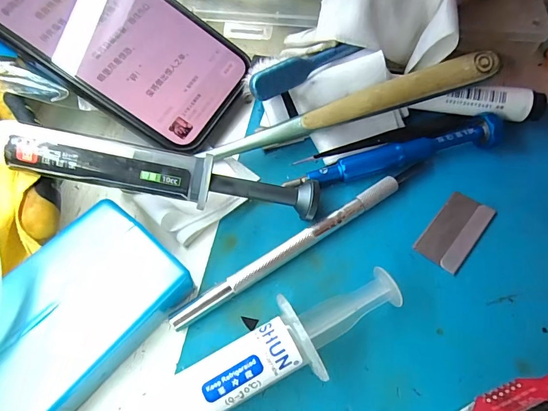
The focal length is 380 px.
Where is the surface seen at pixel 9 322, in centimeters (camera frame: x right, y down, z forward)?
(-8.9, 3.9, 12.8)

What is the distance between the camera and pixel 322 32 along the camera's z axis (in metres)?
0.18

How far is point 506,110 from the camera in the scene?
7.10 inches

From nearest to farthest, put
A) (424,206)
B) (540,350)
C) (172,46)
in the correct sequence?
(540,350), (424,206), (172,46)

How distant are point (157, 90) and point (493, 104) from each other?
161 mm

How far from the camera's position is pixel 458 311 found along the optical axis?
147 mm

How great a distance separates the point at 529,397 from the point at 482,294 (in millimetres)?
44

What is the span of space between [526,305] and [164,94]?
0.18 m

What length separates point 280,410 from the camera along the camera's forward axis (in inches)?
5.20

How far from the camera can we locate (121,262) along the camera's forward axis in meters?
0.14

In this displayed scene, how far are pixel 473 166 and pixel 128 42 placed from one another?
17.7 centimetres

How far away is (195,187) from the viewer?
15.2cm

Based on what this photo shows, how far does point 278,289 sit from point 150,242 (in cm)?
5.4

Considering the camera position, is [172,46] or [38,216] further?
[172,46]

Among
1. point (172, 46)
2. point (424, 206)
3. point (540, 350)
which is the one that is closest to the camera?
point (540, 350)

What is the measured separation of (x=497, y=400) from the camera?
0.11 meters

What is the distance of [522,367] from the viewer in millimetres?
135

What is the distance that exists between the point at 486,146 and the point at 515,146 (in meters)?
0.01

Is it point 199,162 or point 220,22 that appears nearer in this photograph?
point 199,162

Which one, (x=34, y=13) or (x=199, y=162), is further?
(x=34, y=13)

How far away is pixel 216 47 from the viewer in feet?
0.67

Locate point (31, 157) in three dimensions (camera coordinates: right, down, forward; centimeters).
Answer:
(-8.7, -1.7, 13.6)

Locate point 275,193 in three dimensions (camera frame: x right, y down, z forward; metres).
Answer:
(0.001, -0.005, 0.160)
